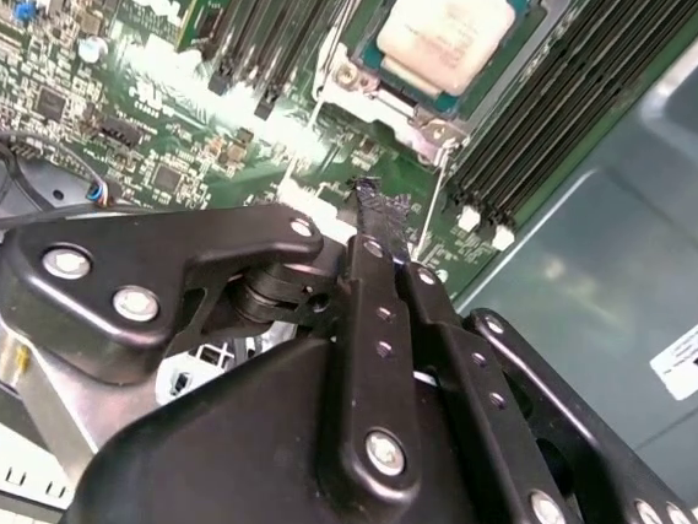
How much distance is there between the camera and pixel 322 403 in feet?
0.244

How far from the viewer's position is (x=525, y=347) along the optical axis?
0.389 feet

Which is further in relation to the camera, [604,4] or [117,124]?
[117,124]

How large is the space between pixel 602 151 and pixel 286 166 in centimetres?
14.3

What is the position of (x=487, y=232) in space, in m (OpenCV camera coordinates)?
(0.064, -0.014, 0.228)

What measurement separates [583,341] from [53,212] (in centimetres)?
23.4

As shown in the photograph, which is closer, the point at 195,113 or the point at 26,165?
the point at 195,113

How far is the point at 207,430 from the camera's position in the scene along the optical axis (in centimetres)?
6.0

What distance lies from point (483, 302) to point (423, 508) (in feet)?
0.637

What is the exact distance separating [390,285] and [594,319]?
11.2cm

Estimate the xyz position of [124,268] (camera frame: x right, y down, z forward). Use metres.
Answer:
(-0.035, 0.001, 0.074)

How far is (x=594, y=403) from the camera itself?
0.168 meters

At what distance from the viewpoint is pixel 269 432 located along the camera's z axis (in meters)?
0.065

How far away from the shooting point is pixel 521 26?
19.4cm

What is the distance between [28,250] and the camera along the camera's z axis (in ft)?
0.217

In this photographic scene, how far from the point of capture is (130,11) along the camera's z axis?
0.190 m

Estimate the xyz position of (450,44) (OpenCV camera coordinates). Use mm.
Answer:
(40, -86, 191)

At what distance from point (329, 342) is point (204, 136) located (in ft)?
0.530

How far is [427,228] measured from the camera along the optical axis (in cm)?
24.7

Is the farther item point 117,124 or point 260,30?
point 117,124

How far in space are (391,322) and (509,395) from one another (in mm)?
25

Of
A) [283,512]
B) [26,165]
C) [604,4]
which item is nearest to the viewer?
[283,512]

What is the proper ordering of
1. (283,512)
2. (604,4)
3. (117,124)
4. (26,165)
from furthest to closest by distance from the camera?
(26,165) > (117,124) > (604,4) > (283,512)
